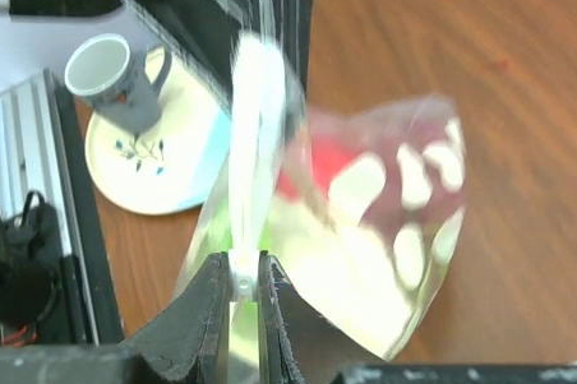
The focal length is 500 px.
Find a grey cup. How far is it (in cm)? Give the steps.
Position in the image: (106, 75)
Endpoints: (67, 66), (159, 94)
Size in pixels = √((159 - 67)² + (94 - 66)²) = 96 px
Physical size ≈ 9.0 cm
Distance from the camera = focal length · physical size / size in pixels = 500 · 9.0 / 96 = 46.9 cm
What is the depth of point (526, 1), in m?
0.467
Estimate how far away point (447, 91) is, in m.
0.454
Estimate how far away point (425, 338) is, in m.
0.375
